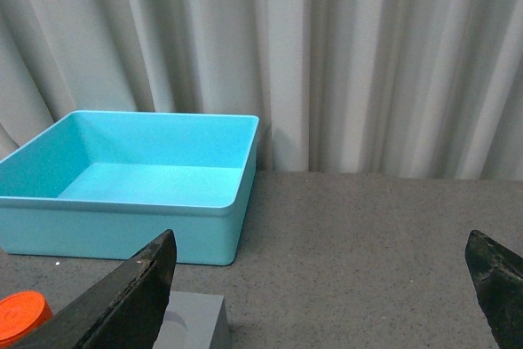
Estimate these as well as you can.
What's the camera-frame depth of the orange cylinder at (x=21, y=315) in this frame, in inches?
11.2

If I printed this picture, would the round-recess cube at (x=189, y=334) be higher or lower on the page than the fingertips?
lower

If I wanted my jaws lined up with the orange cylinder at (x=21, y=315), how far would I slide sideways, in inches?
8.7 to the left

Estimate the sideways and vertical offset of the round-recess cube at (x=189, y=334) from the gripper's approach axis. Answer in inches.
3.2 to the left, 7.3 down

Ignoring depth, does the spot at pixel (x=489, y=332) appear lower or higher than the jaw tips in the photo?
lower

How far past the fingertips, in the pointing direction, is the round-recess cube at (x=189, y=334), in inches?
3.7

